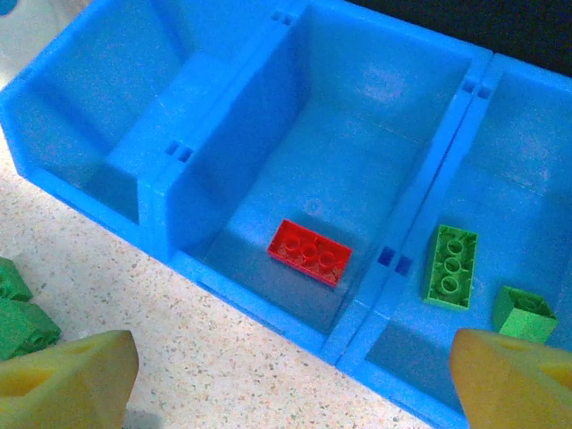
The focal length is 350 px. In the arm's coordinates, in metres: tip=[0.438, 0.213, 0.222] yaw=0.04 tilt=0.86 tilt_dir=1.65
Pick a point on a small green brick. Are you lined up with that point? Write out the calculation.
Small green brick: at (12, 286)
Going straight down, the gripper lands at: (302, 361)
Error right in the picture ≈ -0.251 m
Error up in the picture ≈ 0.060 m
Picture right, in the arm's axes = (cos(yaw), sin(yaw)) = (cos(0.04), sin(0.04)) = (0.999, 0.040)
Picture up, in the arm's axes = (-sin(yaw), cos(yaw)) = (-0.040, 0.999)
Move = error right · picture right + error up · picture up = -0.251 · (0.999, 0.040) + 0.060 · (-0.040, 0.999) = (-0.253, 0.050) m
Target = tip + move = (0.438, 0.213) + (-0.253, 0.050) = (0.185, 0.263) m
Distance to move = √((-0.253)² + 0.050²) = 0.258 m
Lined up (within 0.02 m)? 0.258 ≥ 0.02, so no
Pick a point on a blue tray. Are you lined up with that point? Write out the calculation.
Blue tray: at (501, 188)
Going straight down, the gripper lands at: (302, 361)
Error right in the picture ≈ 0.186 m
Error up in the picture ≈ 0.144 m
Picture right, in the arm's axes = (cos(yaw), sin(yaw)) = (cos(0.04), sin(0.04)) = (0.999, 0.040)
Picture up, in the arm's axes = (-sin(yaw), cos(yaw)) = (-0.040, 0.999)
Move = error right · picture right + error up · picture up = 0.186 · (0.999, 0.040) + 0.144 · (-0.040, 0.999) = (0.180, 0.151) m
Target = tip + move = (0.438, 0.213) + (0.180, 0.151) = (0.618, 0.364) m
Distance to move = √(0.180² + 0.151²) = 0.235 m
Lined up (within 0.02 m)? 0.235 ≥ 0.02, so no
